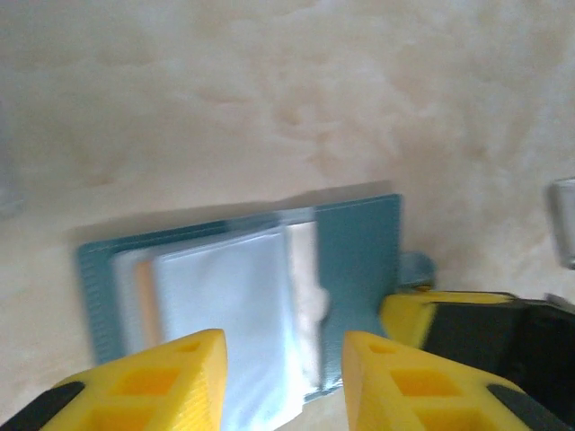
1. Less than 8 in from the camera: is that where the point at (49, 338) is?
Yes.
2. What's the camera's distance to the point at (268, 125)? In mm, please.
161 mm.
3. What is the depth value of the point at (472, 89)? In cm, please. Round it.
23 cm.
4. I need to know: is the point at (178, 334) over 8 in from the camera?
No.
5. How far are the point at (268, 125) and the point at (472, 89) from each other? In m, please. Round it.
0.15 m.
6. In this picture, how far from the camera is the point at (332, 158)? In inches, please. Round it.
7 in.
